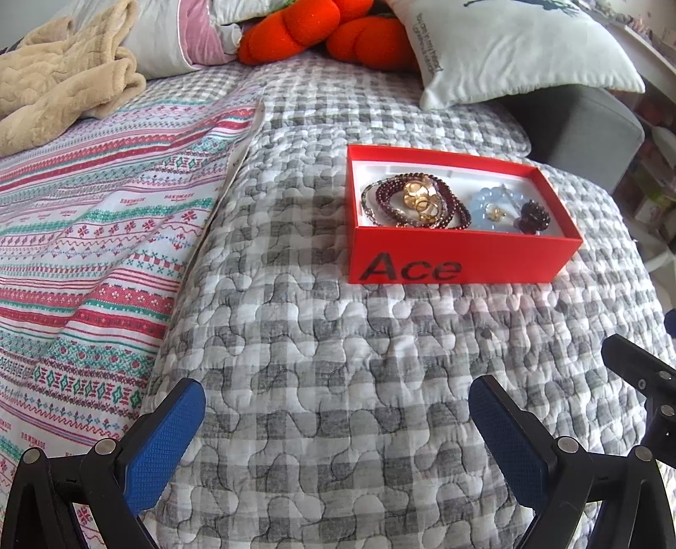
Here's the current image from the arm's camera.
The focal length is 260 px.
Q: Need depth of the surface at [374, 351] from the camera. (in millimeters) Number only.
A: 198
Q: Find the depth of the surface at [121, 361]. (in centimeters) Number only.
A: 22.6
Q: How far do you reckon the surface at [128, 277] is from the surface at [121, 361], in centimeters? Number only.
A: 8.7
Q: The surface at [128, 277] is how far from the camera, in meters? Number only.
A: 0.264
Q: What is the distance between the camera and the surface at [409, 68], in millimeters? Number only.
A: 517
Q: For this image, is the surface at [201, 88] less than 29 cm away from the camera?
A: no
